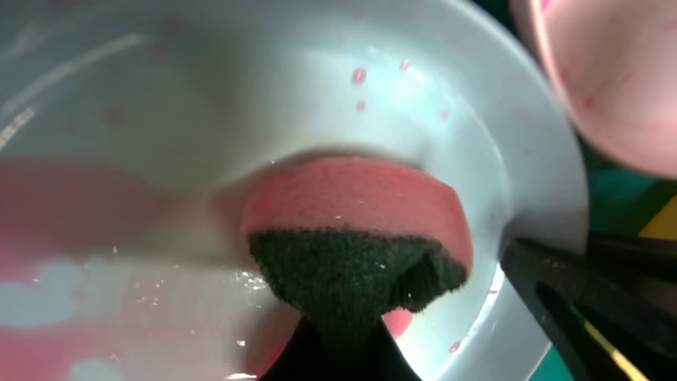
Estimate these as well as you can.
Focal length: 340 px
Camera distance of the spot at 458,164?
4.1 inches
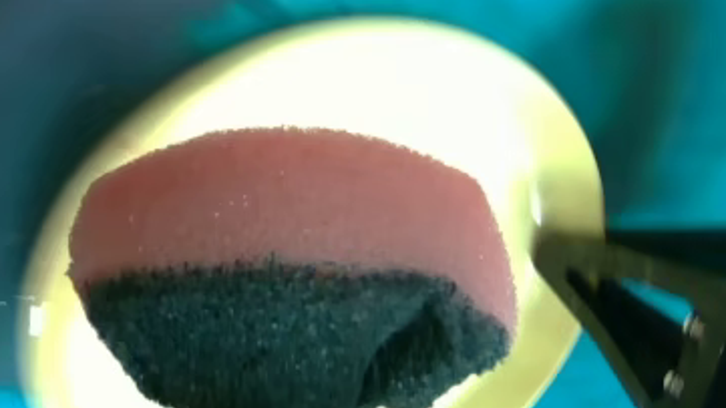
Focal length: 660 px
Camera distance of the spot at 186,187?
2.8 inches
